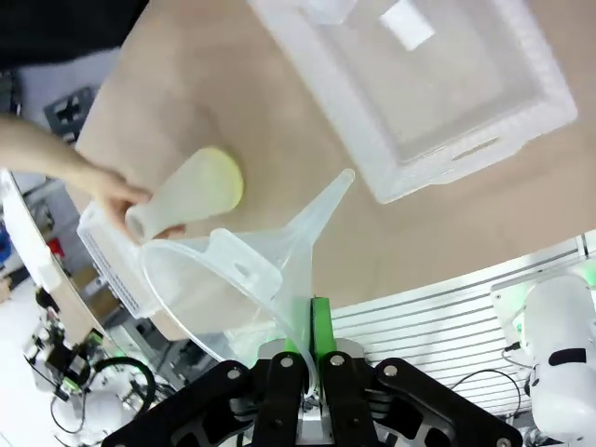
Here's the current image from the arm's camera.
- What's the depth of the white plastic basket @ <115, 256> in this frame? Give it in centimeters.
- Approx. 82.6 cm
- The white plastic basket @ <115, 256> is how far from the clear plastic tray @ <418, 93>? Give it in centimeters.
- Approx. 83.4 cm
